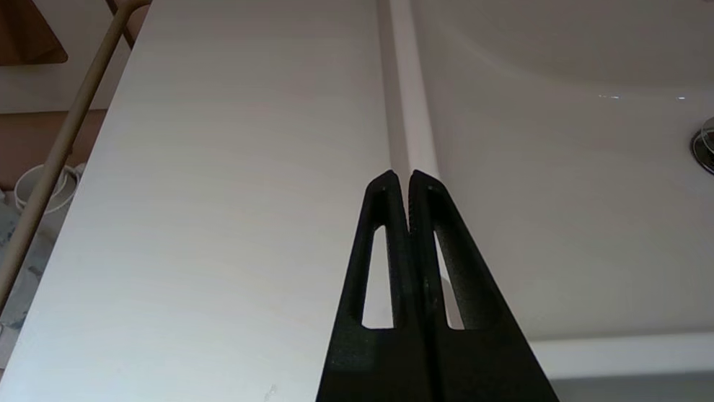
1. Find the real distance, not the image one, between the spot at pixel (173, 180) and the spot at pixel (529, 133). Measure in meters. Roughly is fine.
~0.31 m
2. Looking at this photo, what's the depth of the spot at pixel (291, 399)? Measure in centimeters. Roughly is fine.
~25 cm
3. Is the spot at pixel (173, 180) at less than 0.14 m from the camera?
no
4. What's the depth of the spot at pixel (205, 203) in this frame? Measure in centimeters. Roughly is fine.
~34 cm
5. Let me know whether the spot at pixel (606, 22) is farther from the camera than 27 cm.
yes
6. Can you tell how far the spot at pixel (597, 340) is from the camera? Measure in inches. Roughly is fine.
~8 in
